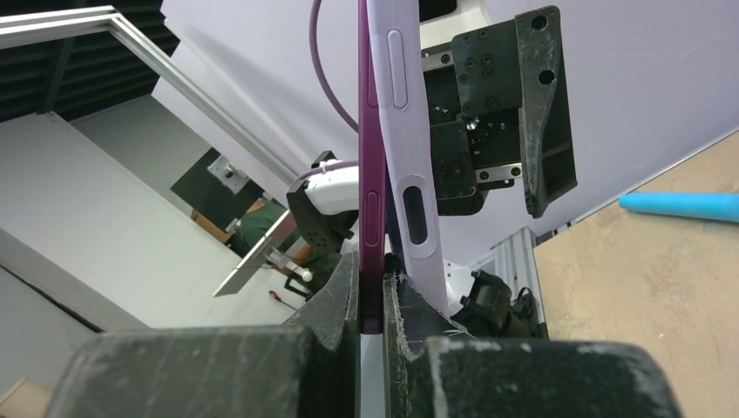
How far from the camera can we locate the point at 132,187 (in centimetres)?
283.5

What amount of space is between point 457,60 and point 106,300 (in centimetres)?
276.2

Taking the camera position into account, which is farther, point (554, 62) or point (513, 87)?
point (513, 87)

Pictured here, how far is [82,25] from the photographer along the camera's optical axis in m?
0.75

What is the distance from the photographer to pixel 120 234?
2.58 meters

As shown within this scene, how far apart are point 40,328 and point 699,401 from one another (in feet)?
9.70

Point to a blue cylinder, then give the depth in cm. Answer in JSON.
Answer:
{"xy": [679, 207], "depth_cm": 52.4}

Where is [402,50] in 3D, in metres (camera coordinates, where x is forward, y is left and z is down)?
(0.097, -0.007, -0.042)

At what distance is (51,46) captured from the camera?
7.566ft

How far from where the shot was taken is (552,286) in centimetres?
64.9

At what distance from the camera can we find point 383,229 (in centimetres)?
11.3

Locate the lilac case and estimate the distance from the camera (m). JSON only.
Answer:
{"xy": [410, 156], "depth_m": 0.105}

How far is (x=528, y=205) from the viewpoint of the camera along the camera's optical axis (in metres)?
0.17

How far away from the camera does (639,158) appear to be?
2.224ft

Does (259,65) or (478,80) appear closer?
(478,80)

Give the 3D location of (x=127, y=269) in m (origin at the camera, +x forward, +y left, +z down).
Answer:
(2.482, 1.648, 0.366)

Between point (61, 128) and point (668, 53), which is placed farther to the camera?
point (61, 128)

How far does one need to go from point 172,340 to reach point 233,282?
55.04 inches

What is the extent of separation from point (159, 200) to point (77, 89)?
1028mm
